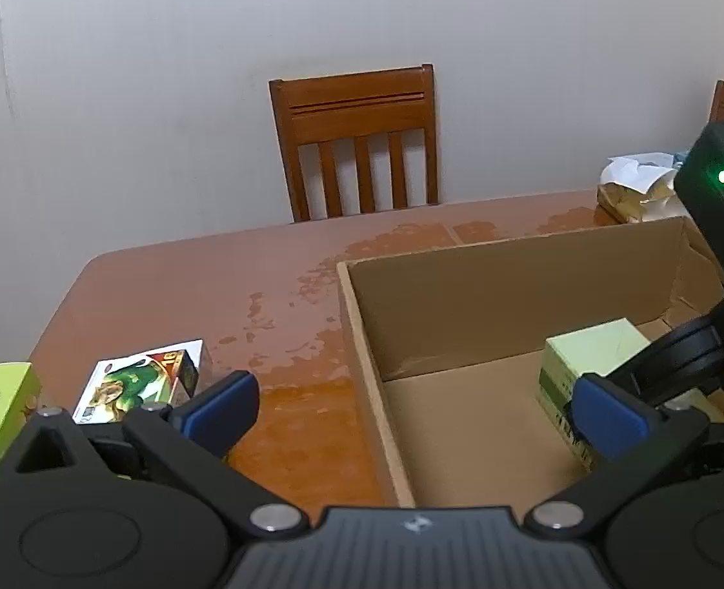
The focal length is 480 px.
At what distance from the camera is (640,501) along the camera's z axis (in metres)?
0.059

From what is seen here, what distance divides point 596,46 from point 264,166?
0.892m

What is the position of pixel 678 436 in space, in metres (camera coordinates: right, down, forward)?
(0.059, 0.028, 0.076)

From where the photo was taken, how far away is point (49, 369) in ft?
1.349

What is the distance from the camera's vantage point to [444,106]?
3.564ft

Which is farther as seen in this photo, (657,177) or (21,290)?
(21,290)

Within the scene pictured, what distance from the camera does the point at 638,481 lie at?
6.5 centimetres

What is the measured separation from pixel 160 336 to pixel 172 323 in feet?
0.069

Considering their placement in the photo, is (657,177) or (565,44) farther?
(565,44)

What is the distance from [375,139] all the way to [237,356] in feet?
2.680

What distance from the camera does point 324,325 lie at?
0.445 metres

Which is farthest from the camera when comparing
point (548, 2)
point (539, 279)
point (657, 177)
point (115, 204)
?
point (115, 204)

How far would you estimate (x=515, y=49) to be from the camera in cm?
101.7

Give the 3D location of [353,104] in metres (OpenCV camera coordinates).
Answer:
(-0.025, -0.420, 1.028)

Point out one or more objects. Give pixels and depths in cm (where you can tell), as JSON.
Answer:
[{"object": "picture-printed carton", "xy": [145, 382]}, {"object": "counter", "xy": [177, 279], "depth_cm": 54.2}]

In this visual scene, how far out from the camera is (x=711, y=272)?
0.287m

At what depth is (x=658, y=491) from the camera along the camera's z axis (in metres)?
0.060

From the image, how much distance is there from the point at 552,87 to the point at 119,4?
1077mm
